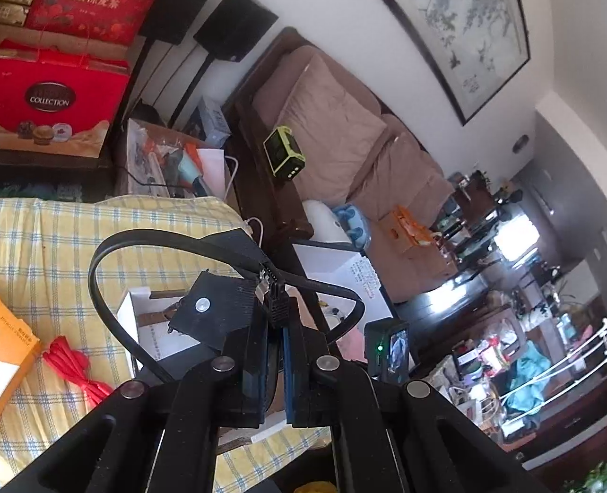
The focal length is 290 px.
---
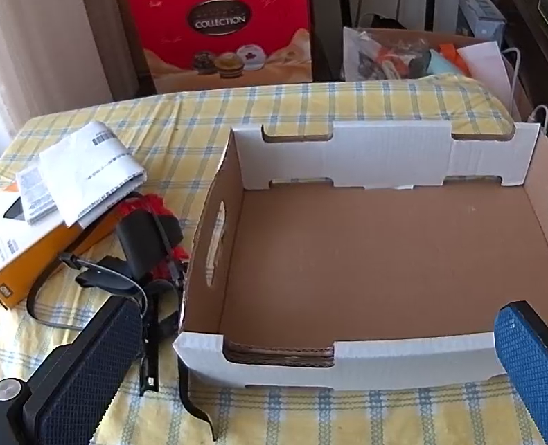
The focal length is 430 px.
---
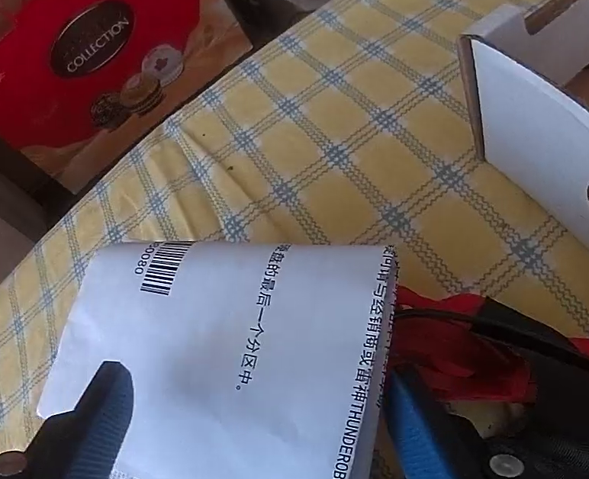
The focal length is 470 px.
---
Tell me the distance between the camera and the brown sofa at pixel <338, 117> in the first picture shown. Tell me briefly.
1048 millimeters or so.
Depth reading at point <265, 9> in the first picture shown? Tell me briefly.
Approximately 646 millimeters.
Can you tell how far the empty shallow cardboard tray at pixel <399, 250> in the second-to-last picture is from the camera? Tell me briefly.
294 millimeters from the camera.
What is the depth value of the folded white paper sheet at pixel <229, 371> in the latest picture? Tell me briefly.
Somewhere near 118 millimeters.
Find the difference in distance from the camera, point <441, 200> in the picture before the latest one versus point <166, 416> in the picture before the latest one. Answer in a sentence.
That's about 83 millimeters.
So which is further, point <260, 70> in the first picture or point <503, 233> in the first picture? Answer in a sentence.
The more distant is point <503, 233> in the first picture.
